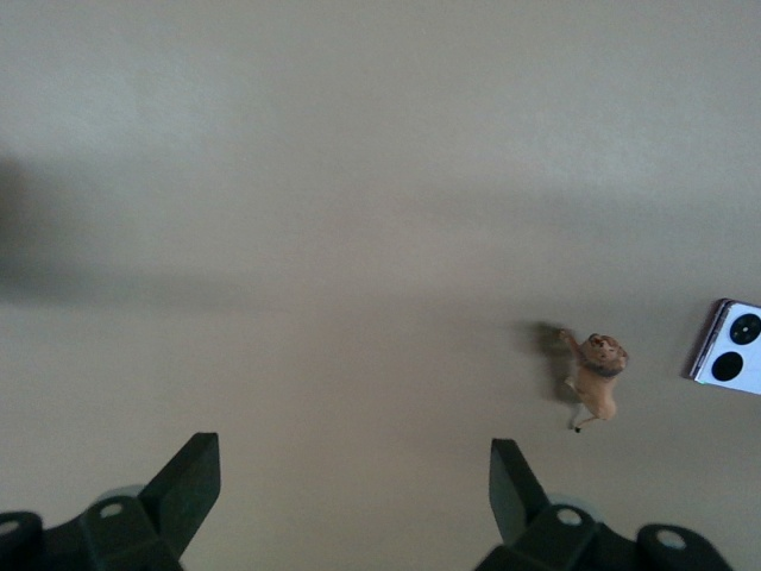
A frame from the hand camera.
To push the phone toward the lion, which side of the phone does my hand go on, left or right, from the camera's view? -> right
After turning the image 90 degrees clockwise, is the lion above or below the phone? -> above
